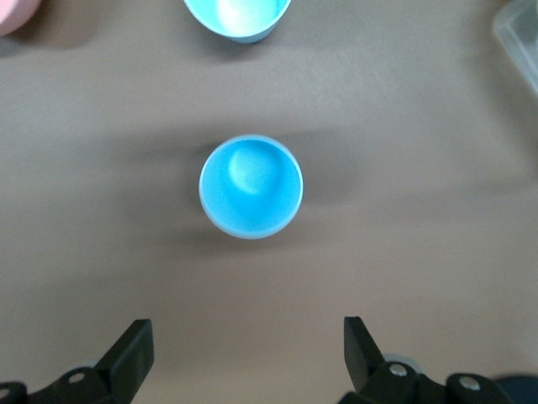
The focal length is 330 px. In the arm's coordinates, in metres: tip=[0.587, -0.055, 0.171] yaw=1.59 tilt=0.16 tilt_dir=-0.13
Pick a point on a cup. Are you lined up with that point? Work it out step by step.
Cup: at (245, 21)
Going straight down, the gripper lands at: (262, 215)
Offset right in the picture ≈ -0.011 m
Offset up in the picture ≈ 0.178 m
Picture right, in the arm's axes = (cos(yaw), sin(yaw)) = (cos(1.59), sin(1.59)) = (-0.019, 1.000)
Picture up, in the arm's axes = (-sin(yaw), cos(yaw)) = (-1.000, -0.019)
Move = offset right × picture right + offset up × picture up = -0.011 × (-0.019, 1.000) + 0.178 × (-1.000, -0.019) = (-0.178, -0.014) m
New position = tip + move = (0.587, -0.055) + (-0.178, -0.014) = (0.409, -0.069) m
Distance to move = √((-0.178)² + (-0.014)²) = 0.179 m
Lined up (within 0.02 m)? 0.179 ≥ 0.02, so no
